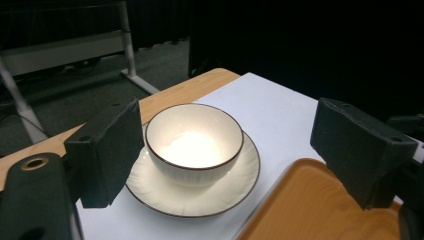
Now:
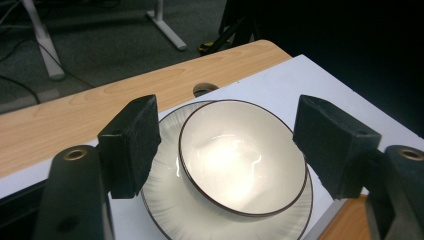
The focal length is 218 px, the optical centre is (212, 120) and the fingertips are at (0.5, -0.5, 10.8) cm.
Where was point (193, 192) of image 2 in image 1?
[168, 170]
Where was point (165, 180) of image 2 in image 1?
[144, 175]
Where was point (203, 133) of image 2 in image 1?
[167, 134]
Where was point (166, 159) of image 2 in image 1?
[143, 161]
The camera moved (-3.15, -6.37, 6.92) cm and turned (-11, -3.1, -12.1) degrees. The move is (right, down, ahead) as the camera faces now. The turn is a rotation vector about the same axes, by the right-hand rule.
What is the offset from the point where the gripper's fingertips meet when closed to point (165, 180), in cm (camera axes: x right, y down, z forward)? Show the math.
Same point in image 1: (144, 175)
Lens distortion: small
Without the rotation = (144, 175) rotated by (11, 3.1, 12.1) degrees = (153, 118)
Disparity in y = 118 - 180 = -62 px
Pixels from centre = 118 - 120 = -2 px
Depth = (focal length · move down - pixels from centre · move ahead) / disparity = (218 · (-6.37) - (-2) · 6.92) / (-62) = (-1388.66 - (-13.84)) / (-62) = -1374.82 / (-62) = 22.2 cm
Right of the camera = (x - centre x) · depth / focal length = (165 - 212) · 22.2 / 218 = -4.8 cm
Down from the camera = (y - centre y) · depth / focal length = (180 - 120) · 22.2 / 218 = 6.1 cm
Offset = (right, down, depth) - fingertips = (-4.8, 6.1, 22.2) - (0.5, -0.5, 10.8) = (-5.3, 6.6, 11.4) cm
Between the fingers? no
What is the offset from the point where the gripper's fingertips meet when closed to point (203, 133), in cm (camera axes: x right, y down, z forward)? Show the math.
Same point in image 1: (167, 134)
Lens distortion: small
Without the rotation = (167, 134) rotated by (11, 3.1, 12.1) degrees = (181, 84)
Disparity in y = 84 - 133 = -49 px
Pixels from centre = 84 - 120 = -36 px
Depth = (focal length · move down - pixels from centre · move ahead) / disparity = (218 · (-6.37) - (-36) · 6.92) / (-49) = (-1388.66 - (-249.12)) / (-49) = -1139.54 / (-49) = 23.3 cm
Right of the camera = (x - centre x) · depth / focal length = (203 - 212) · 23.3 / 218 = -1.0 cm
Down from the camera = (y - centre y) · depth / focal length = (133 - 120) · 23.3 / 218 = 1.4 cm
Offset = (right, down, depth) - fingertips = (-1.0, 1.4, 23.3) - (0.5, -0.5, 10.8) = (-1.5, 1.9, 12.5) cm
Between the fingers? no
